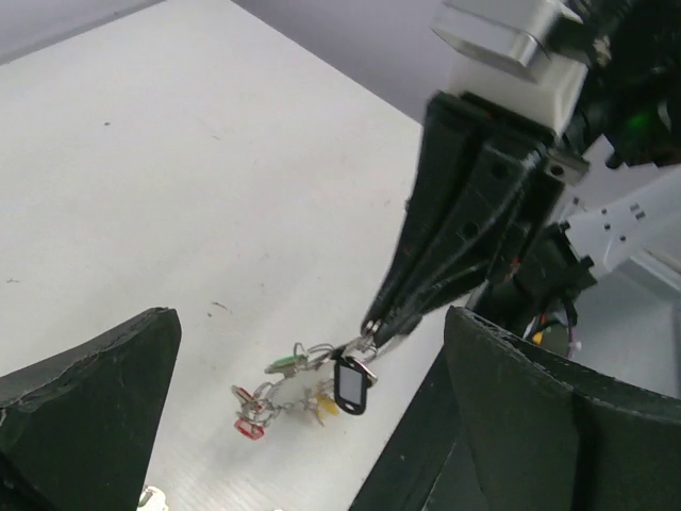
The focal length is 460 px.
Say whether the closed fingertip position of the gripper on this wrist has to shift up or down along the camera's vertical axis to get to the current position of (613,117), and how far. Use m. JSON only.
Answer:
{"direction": "up", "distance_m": 0.101}

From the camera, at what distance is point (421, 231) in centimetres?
24.1

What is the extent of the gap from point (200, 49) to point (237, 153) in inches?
9.53

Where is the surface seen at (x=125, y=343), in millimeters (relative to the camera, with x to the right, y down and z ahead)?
(-51, 21, 106)

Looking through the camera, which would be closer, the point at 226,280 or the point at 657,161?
the point at 657,161

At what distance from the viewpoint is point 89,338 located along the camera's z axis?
458 millimetres

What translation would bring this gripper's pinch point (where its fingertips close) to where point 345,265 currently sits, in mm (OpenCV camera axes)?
(15, -6, 451)

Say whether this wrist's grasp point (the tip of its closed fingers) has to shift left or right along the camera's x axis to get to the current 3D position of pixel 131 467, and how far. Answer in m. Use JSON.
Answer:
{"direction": "left", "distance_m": 0.041}

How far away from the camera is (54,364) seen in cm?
9.1

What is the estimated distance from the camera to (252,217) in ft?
1.965

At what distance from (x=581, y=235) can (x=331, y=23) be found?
0.564 meters

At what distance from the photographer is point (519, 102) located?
0.207 metres

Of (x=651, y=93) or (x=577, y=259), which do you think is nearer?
(x=651, y=93)

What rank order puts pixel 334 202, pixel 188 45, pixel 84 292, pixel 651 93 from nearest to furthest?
1. pixel 651 93
2. pixel 84 292
3. pixel 334 202
4. pixel 188 45

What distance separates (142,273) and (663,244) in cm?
76.2

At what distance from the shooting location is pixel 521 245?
0.242 metres

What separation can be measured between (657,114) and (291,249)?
1.333 ft

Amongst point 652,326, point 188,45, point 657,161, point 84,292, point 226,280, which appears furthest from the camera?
point 188,45

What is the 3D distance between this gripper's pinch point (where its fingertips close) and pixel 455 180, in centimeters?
11.8

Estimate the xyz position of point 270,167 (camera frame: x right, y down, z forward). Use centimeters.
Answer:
(-10.1, -12.5, 65.7)

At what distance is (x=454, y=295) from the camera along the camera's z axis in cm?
26.5

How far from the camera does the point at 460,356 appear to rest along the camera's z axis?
13.5cm

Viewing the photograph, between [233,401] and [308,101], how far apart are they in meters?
0.504

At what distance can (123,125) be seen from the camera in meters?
0.622

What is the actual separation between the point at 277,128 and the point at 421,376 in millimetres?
418

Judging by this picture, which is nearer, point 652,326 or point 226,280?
point 226,280

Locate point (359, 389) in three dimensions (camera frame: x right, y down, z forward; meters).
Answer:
(0.010, 0.078, 0.270)
